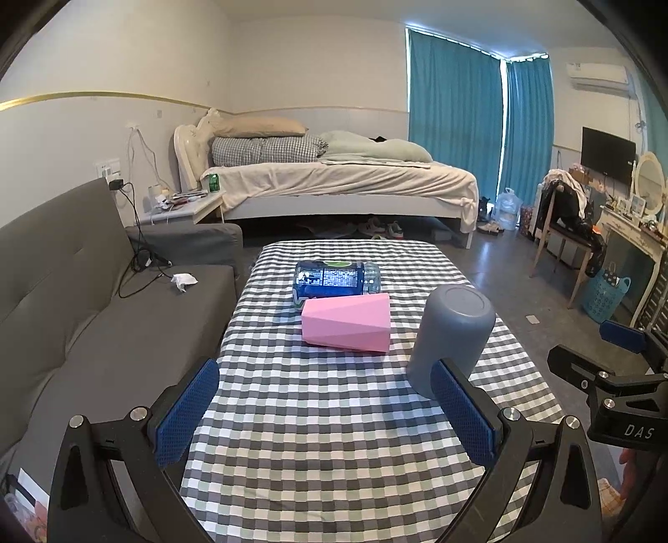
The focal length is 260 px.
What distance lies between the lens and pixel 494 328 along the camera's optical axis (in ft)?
1.02

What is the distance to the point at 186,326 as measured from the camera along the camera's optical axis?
2.080ft

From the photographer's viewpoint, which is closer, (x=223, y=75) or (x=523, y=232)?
(x=223, y=75)

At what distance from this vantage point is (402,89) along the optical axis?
241.5 centimetres

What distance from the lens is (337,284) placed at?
1.040 feet

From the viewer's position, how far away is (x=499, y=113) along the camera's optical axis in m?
2.45

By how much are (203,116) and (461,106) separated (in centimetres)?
316.0

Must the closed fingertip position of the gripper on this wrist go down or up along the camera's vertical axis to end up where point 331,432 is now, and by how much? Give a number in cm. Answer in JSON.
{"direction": "down", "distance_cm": 9.7}

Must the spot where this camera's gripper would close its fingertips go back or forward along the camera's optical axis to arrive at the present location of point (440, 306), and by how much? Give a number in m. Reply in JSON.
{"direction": "forward", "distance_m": 0.068}

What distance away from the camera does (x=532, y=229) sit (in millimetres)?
2066

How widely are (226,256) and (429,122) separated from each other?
314.3 centimetres

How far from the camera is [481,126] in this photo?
258.8cm

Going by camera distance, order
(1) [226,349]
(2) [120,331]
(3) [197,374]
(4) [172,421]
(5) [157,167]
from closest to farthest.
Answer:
(4) [172,421]
(3) [197,374]
(1) [226,349]
(2) [120,331]
(5) [157,167]

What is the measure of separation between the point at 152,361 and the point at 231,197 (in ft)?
4.32

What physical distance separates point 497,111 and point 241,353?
429.1cm

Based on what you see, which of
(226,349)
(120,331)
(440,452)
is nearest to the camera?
(440,452)

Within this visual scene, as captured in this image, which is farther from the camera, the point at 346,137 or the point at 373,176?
the point at 346,137

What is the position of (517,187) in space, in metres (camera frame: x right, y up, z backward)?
(2.743, 1.403, -2.676)

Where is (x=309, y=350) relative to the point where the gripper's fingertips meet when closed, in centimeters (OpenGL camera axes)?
(-1.7, -4.0, -16.4)

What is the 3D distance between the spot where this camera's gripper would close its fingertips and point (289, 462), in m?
0.12

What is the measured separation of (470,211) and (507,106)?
8.797ft

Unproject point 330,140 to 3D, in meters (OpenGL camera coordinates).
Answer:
(0.058, 1.288, -2.022)

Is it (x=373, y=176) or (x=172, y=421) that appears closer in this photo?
(x=172, y=421)

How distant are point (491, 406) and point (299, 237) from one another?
195.9 cm

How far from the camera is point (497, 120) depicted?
99.01 inches

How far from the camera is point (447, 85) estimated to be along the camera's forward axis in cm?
232.7

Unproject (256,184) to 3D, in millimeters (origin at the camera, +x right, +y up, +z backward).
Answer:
(-449, 674, -1567)
